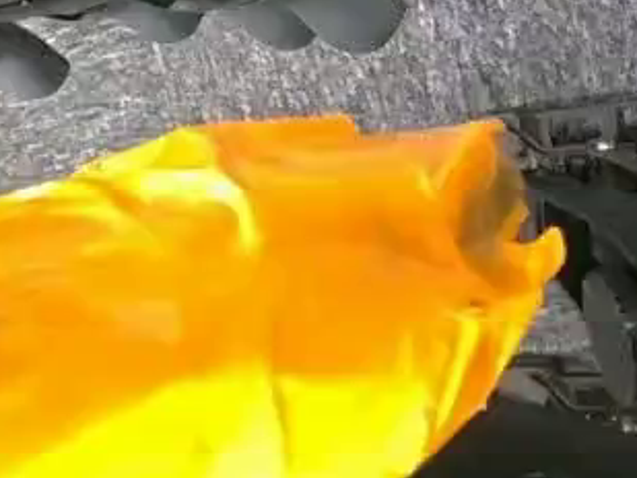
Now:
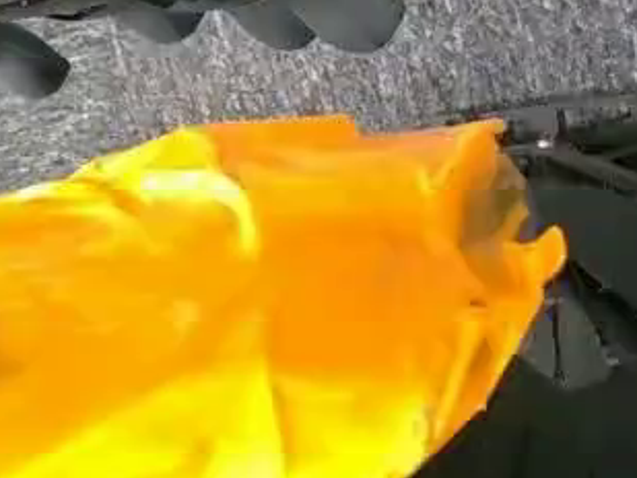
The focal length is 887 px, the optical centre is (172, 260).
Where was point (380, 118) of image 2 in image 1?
[429, 116]
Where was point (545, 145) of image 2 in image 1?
[604, 146]
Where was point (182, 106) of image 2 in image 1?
[222, 103]
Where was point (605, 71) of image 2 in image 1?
out of view
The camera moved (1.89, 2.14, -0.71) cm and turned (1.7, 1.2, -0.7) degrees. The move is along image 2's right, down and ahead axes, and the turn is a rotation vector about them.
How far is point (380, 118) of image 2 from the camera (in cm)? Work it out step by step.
In image 1: (429, 116)
Lens distortion: small
Without the rotation = (429, 116) rotated by (-1.7, -1.2, 0.7) degrees = (409, 147)
Disparity in x = 409 - 380 = 29 px
Pixels from centre = 409 - 172 = 237 px
Depth = (focal length * move right - pixels from centre * move ahead) / disparity = (887 * 1.89 - 237 * (-0.71)) / 29 = (1676.43 - (-168.27)) / 29 = 1844.7 / 29 = 63.6 cm
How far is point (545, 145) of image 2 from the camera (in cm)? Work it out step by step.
In image 1: (604, 146)
Lens distortion: small
Without the rotation = (604, 146) rotated by (-1.7, -1.2, 0.7) degrees = (581, 179)
Disparity in x = 581 - 545 = 36 px
Pixels from centre = 581 - 172 = 409 px
Depth = (focal length * move right - pixels from centre * move ahead) / disparity = (887 * 1.89 - 409 * (-0.71)) / 36 = (1676.43 - (-290.39)) / 36 = 1966.82 / 36 = 54.6 cm
